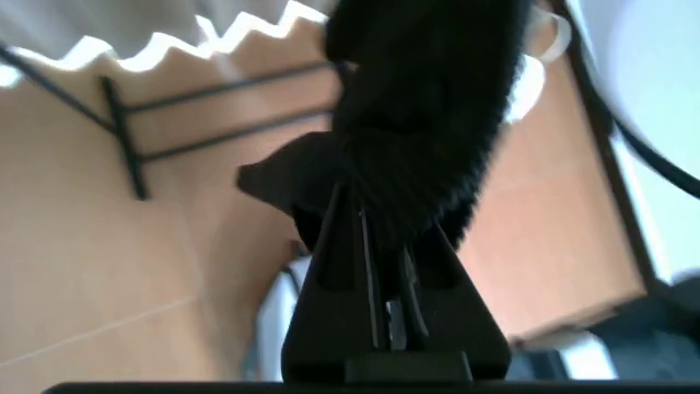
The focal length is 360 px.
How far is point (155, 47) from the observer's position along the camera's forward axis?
117.1 centimetres

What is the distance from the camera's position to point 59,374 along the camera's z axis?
1.008m

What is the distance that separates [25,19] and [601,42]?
1.879 m

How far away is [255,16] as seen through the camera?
4.006ft

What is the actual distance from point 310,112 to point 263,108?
0.529ft

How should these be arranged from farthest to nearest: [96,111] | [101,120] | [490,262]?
[490,262]
[96,111]
[101,120]

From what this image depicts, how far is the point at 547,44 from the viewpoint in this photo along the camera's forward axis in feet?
3.782

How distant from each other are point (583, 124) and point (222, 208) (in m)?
1.528

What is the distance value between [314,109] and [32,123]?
864 millimetres

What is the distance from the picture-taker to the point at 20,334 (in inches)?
39.34

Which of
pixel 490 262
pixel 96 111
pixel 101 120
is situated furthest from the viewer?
pixel 490 262

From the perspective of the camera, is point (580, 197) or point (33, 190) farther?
point (580, 197)

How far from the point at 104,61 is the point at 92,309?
2.517 feet

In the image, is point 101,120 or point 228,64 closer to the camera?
point 101,120

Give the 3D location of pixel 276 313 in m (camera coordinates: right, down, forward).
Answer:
(-0.190, 0.306, 0.931)

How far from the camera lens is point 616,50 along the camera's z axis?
1368 millimetres

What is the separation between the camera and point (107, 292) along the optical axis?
3.484ft

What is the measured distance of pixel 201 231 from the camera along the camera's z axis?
114.4cm

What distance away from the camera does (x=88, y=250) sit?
1.065m

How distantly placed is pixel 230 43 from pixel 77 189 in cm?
67.6

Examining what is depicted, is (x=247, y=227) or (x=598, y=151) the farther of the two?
(x=598, y=151)

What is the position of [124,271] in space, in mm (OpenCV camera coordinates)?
(-683, 231, 1079)

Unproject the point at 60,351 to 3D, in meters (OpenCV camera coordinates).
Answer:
(-0.826, 0.448, 1.014)
